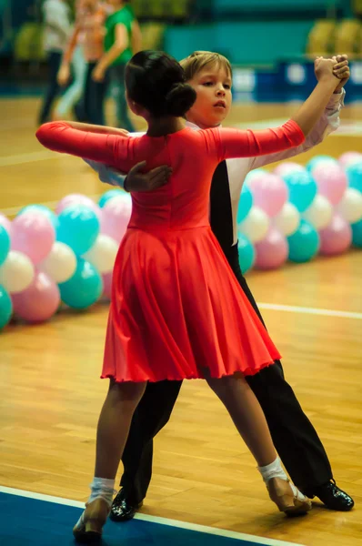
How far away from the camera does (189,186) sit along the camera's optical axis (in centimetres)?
410

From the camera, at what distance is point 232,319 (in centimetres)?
420

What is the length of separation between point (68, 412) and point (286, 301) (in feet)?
9.27

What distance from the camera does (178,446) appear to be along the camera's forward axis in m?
5.58

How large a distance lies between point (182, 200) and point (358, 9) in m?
25.3

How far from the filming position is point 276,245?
9795 mm

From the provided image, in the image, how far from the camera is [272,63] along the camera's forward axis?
31.0 metres

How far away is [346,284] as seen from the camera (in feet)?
30.5

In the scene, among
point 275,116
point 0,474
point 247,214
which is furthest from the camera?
point 275,116

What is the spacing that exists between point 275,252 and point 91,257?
1507mm

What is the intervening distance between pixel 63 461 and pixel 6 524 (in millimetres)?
868

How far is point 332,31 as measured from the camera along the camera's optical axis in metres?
28.5

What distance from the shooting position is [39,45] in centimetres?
3109

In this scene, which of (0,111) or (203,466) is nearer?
(203,466)

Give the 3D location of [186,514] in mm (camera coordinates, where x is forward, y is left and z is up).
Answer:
(4635, -14, -662)

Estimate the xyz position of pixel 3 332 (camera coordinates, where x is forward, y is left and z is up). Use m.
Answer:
(8.06, 0.85, -0.28)

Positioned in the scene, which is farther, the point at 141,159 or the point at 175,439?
the point at 175,439

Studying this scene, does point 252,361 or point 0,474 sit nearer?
point 252,361

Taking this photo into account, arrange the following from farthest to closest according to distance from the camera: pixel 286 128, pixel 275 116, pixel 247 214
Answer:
pixel 275 116
pixel 247 214
pixel 286 128

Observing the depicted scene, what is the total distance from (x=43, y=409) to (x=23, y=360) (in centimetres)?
106

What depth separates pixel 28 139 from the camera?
19227 millimetres

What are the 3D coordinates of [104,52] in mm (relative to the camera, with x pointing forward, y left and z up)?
(16051, 730, 2094)

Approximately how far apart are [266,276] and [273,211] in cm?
38
